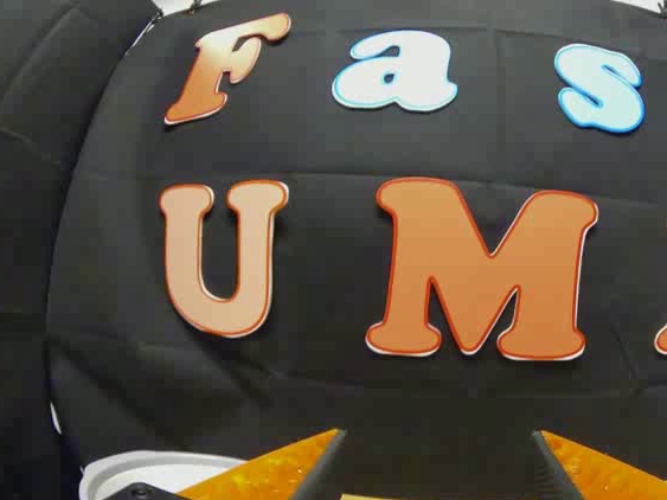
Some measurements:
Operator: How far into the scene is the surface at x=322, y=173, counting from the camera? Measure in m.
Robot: I'd estimate 0.55 m.
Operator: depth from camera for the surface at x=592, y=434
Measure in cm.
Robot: It's about 41 cm away.
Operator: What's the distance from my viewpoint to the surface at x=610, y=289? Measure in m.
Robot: Roughly 0.43 m.
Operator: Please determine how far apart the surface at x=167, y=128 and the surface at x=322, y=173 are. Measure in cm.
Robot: That's roughly 36 cm.
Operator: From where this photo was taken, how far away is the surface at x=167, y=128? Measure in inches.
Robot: It's about 26 in away.
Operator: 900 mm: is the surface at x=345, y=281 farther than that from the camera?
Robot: no
